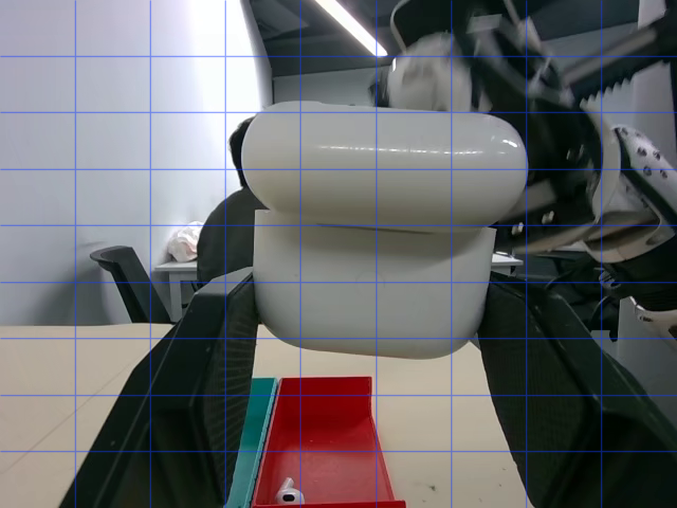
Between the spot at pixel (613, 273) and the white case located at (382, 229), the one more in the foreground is the white case located at (382, 229).
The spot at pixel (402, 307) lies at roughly eight centimetres from the camera.
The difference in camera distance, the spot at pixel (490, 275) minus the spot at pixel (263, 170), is two centimetres.
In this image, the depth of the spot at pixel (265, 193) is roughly eight centimetres.
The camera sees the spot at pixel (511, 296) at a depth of eight centimetres.
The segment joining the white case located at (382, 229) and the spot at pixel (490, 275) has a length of three centimetres.
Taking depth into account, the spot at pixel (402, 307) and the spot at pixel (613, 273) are twenty-four centimetres apart.
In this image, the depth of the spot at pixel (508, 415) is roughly eight centimetres.
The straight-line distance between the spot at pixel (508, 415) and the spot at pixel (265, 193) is six centimetres.
